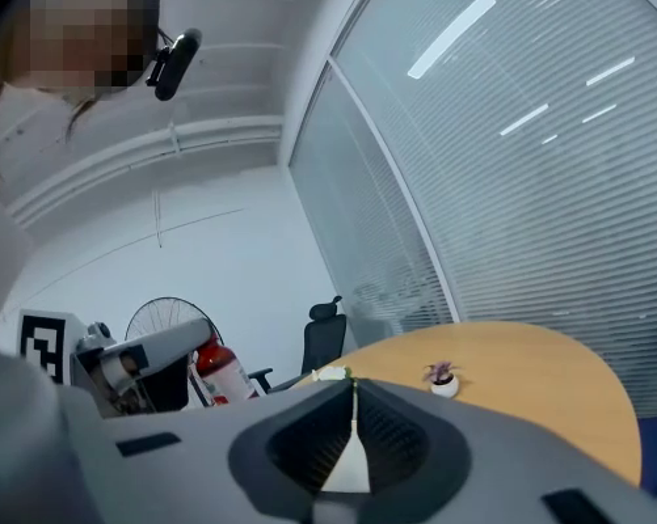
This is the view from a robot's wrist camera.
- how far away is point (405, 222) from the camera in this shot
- approx. 33.8 inches
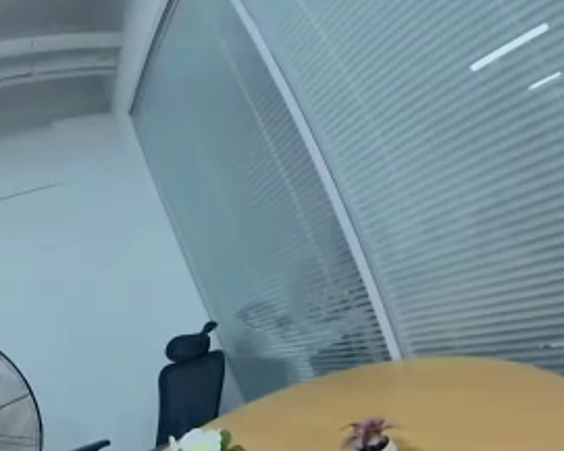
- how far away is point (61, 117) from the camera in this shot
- approx. 73.3 inches
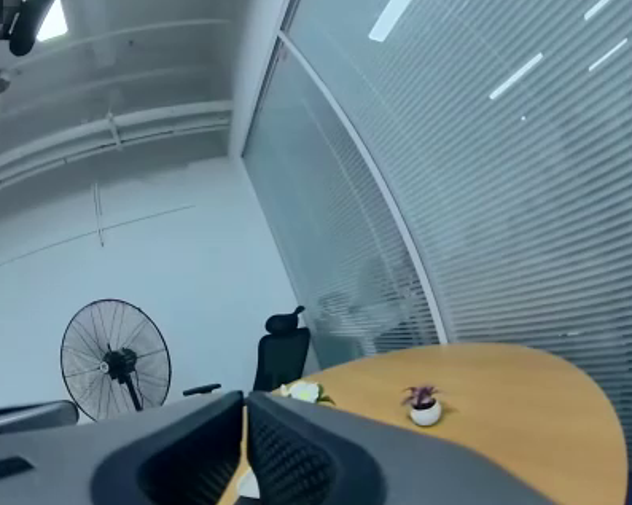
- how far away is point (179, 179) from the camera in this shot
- approx. 75.3 inches
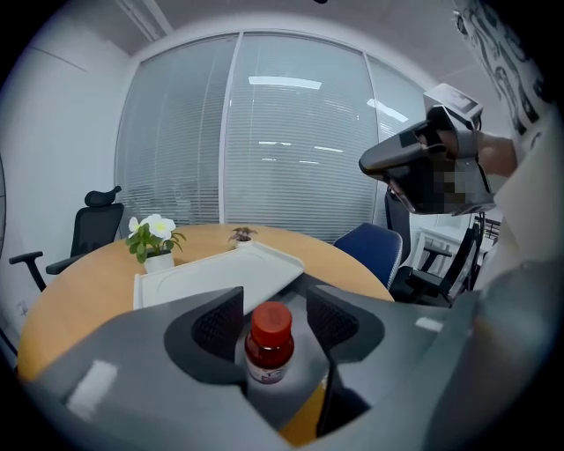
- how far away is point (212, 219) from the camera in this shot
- approx. 32.7 inches
